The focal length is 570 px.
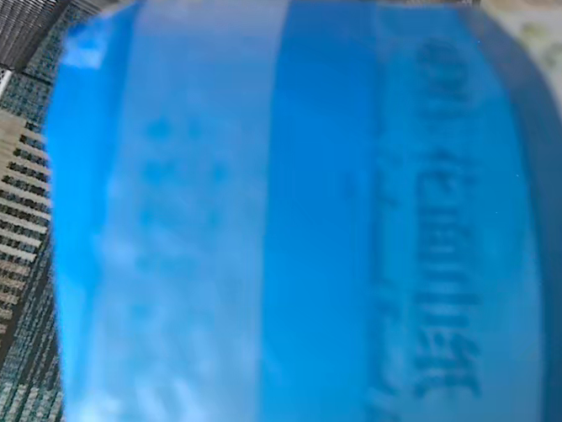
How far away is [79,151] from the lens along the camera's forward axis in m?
0.059

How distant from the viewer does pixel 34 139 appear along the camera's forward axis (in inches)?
26.38

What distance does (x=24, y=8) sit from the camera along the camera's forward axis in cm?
37.4

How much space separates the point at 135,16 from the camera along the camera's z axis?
0.204 ft
